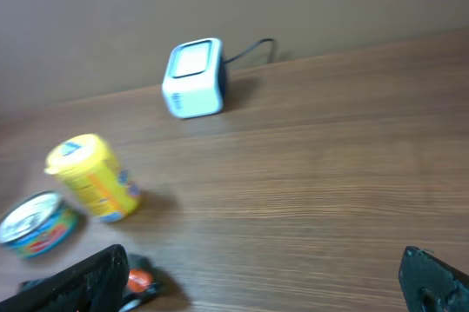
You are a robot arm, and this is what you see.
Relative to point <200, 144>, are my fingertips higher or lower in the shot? lower
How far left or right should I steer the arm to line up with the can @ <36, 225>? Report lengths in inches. 9.8 in left
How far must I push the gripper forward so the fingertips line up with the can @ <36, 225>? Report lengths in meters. about 0.171 m
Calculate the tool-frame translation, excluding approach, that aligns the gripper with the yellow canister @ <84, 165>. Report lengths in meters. 0.177 m left, 0.052 m down
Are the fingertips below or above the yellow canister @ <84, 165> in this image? below
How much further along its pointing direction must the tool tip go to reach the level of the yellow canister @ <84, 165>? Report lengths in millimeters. about 173 mm
